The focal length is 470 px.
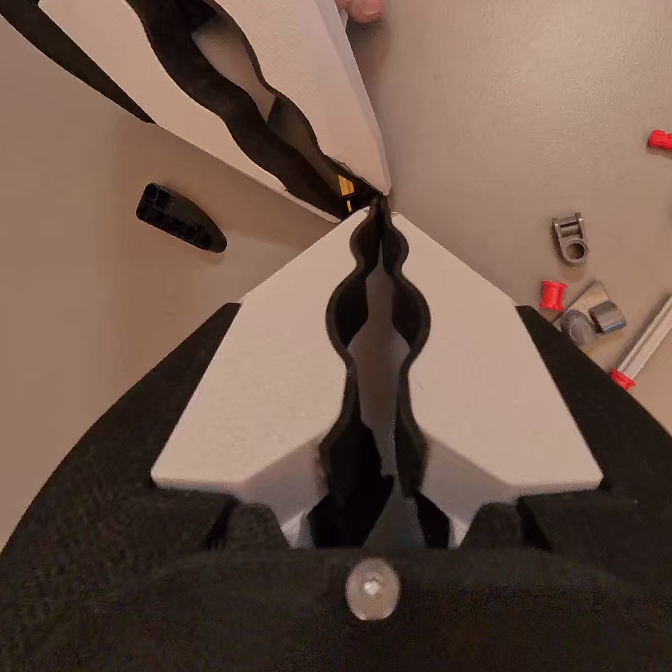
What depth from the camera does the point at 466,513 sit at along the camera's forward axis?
0.074 meters

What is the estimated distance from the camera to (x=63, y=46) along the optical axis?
0.430 ft

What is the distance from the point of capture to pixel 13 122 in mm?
225

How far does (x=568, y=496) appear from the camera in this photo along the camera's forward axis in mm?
64

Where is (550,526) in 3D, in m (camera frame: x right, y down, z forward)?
(0.027, 0.023, 0.061)

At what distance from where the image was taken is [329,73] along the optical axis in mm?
114

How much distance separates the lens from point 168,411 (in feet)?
0.257

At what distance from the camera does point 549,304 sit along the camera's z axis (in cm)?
13.2

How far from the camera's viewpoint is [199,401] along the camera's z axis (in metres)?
0.080

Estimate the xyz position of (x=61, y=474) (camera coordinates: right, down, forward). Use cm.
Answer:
(-3.7, 1.7, 7.2)

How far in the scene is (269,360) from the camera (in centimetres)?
8.5
